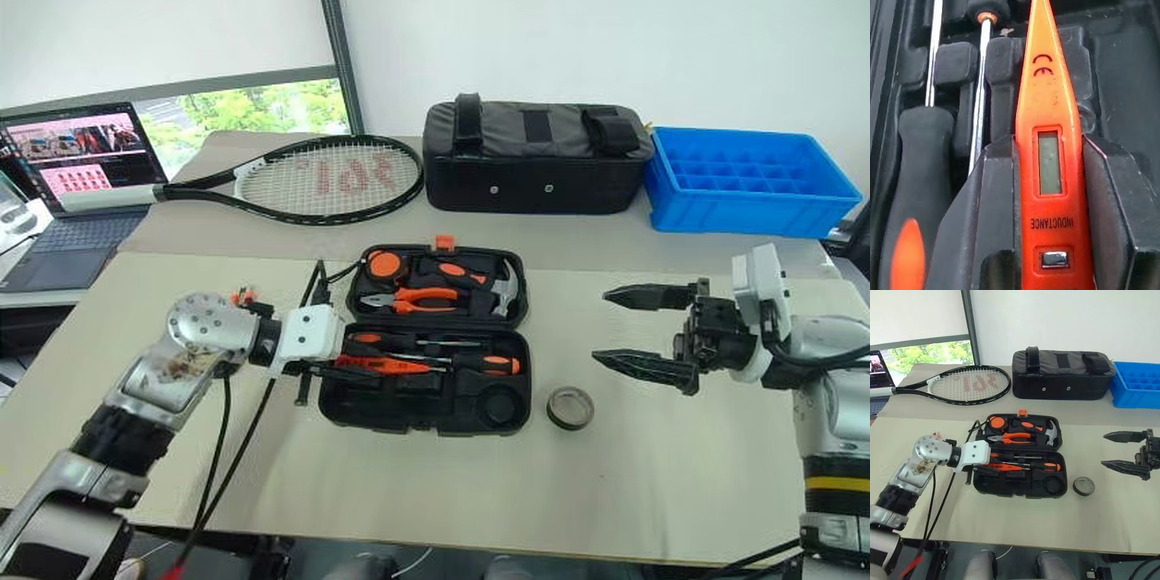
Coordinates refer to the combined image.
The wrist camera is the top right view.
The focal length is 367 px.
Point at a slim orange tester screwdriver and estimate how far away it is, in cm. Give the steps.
Location: (1046, 100)
Edge pixels: (1018, 151), (1082, 149)
Apparent size = √((1082 − 1018)² + (151 − 149)²) = 64 px
True size ≈ 1.5 cm
Distance = focal length × true size / apparent size = 367 × 1.5 / 64 = 8.6 cm
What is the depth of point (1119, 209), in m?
0.065
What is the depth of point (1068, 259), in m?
0.080
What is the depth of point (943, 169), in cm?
13.4
